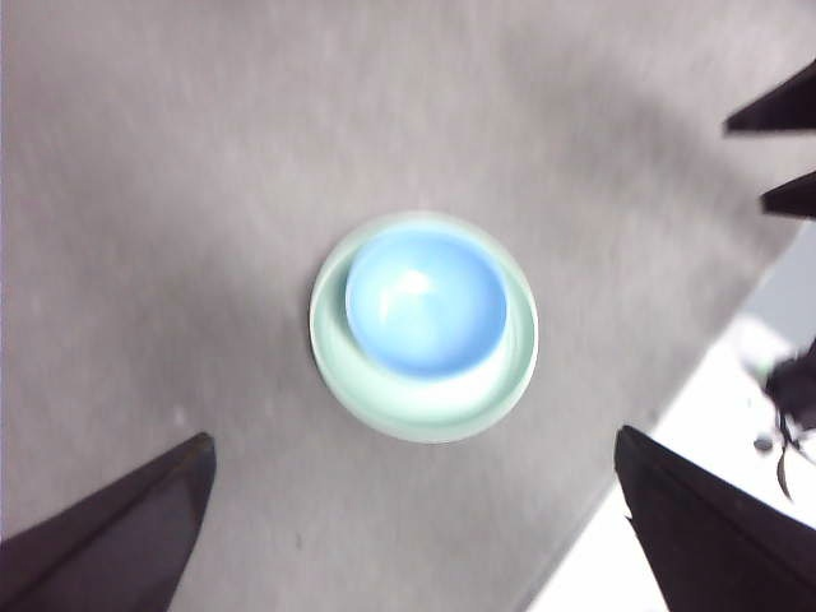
The forward distance from the fingertips along the tool axis to the bowl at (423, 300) is 39.9 cm.
In the left-right direction, the bowl is displaced from the claw by 0.5 cm to the right.
